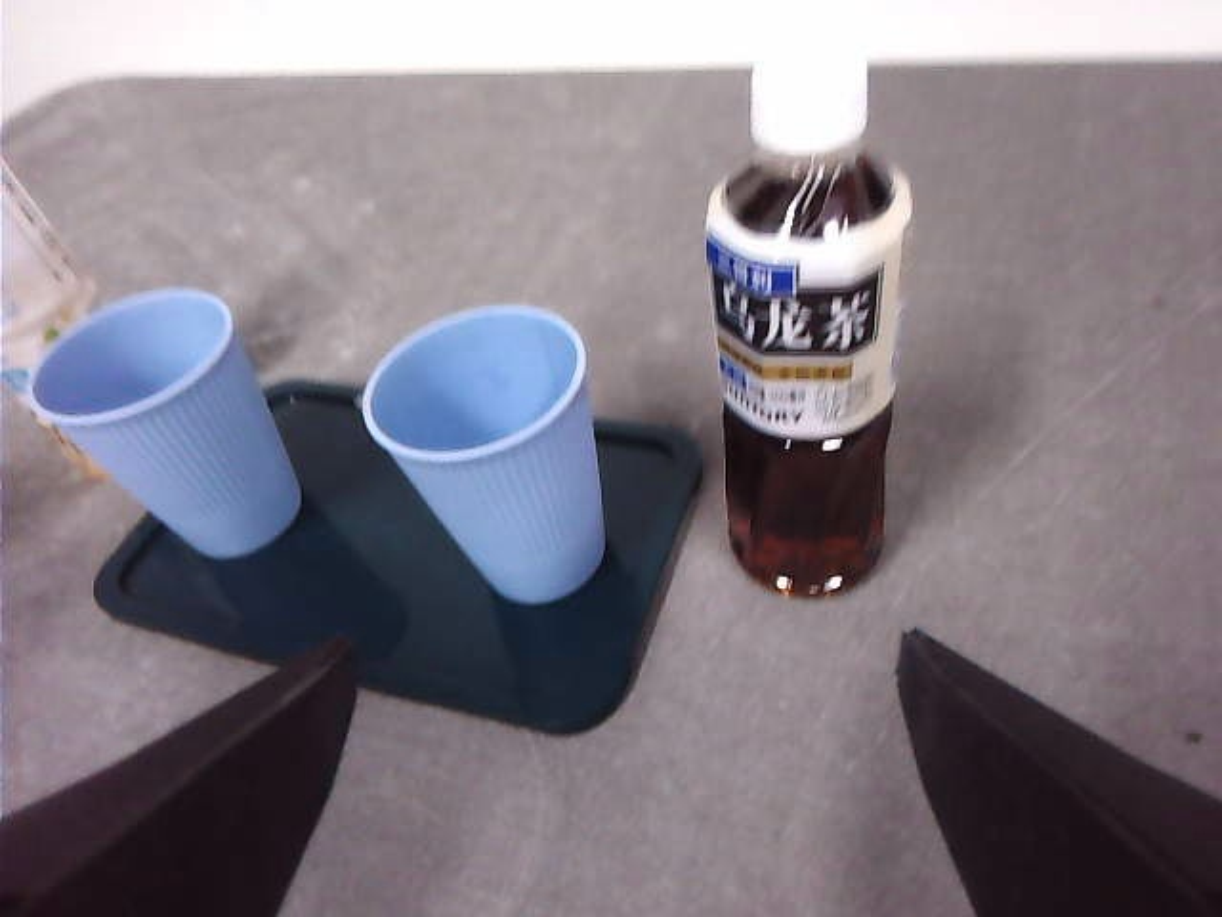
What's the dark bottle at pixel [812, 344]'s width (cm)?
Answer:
~6 cm.
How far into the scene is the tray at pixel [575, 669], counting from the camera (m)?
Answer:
~0.35 m.
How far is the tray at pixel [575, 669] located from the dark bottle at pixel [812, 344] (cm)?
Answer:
~17 cm.
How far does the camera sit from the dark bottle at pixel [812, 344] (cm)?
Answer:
~26 cm.
